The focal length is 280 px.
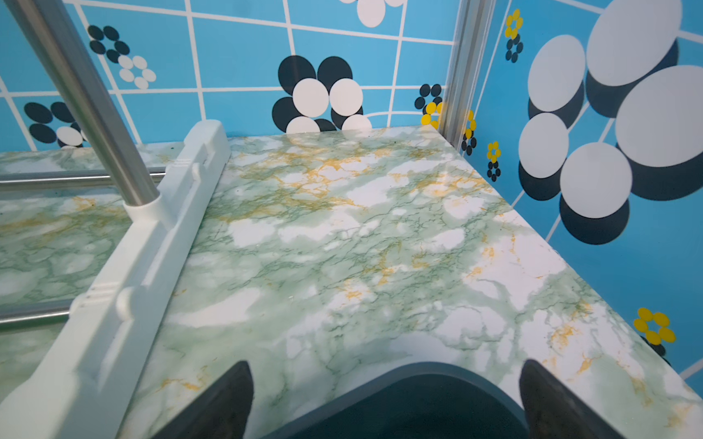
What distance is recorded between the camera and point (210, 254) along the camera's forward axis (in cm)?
27.2

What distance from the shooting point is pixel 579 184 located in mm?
293

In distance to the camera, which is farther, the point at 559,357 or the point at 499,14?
the point at 499,14

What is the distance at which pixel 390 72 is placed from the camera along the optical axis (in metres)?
0.46

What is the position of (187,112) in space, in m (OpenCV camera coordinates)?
(-0.237, -0.147, 0.430)

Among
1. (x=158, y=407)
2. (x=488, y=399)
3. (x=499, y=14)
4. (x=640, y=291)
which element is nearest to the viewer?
(x=488, y=399)

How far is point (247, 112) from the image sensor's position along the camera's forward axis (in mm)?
446

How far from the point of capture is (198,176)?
0.30 meters

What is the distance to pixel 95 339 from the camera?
0.548 feet

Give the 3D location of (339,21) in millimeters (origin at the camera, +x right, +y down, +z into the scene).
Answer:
(-15, -268, 402)

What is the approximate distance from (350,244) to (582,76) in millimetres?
303

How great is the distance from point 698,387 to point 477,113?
401 millimetres

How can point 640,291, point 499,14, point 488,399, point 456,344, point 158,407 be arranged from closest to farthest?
point 488,399
point 158,407
point 456,344
point 640,291
point 499,14

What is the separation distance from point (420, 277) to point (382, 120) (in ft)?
1.08

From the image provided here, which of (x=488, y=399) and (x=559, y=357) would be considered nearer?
(x=488, y=399)

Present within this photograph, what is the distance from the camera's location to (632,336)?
205mm

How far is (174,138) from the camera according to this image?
44.6cm

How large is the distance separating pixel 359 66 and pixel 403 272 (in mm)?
333

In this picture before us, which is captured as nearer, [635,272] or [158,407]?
[158,407]

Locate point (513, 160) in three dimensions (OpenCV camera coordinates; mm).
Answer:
(243, -82, 388)

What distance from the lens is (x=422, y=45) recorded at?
439 millimetres

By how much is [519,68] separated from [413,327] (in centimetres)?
35.7

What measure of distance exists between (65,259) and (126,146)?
0.443 feet
